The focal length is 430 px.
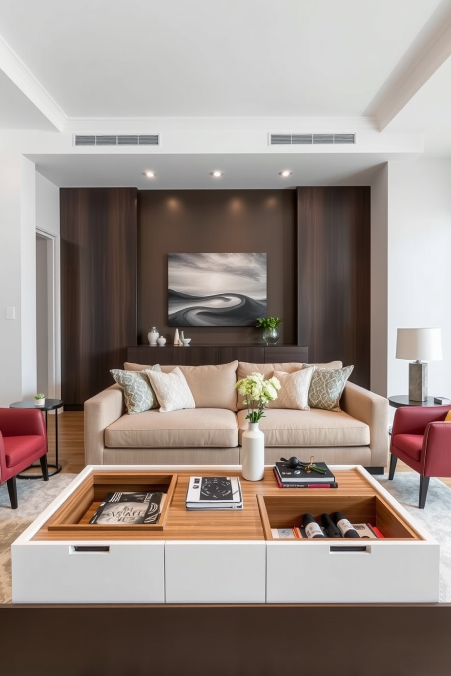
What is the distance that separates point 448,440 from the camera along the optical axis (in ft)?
8.58

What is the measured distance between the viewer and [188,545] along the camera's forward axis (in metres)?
1.36

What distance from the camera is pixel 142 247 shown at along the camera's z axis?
5562mm

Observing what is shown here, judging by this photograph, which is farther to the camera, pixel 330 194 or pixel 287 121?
pixel 330 194

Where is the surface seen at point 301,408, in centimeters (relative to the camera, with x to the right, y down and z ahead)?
(60, 56, 338)

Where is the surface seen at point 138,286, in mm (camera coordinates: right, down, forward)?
(-1131, -667, 5569)

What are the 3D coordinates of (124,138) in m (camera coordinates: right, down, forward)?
(-1.00, -1.97, 4.24)

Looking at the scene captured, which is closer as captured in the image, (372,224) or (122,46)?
(122,46)

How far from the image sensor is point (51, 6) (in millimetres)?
2693

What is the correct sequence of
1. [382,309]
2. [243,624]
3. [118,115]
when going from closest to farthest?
[243,624], [118,115], [382,309]

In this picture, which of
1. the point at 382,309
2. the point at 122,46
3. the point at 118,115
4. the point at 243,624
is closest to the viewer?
the point at 243,624

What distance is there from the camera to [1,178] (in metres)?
4.12

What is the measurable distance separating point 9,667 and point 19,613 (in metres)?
0.19

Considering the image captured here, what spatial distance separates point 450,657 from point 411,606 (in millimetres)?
204

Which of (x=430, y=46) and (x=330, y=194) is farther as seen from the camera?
(x=330, y=194)

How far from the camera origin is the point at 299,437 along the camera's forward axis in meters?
2.96

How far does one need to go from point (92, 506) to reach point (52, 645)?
0.63 m

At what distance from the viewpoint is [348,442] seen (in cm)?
298

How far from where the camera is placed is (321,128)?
4.29m

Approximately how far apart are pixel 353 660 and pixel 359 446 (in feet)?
5.89

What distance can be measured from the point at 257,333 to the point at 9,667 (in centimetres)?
452

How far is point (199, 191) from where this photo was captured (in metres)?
5.53

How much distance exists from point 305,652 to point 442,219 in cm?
458
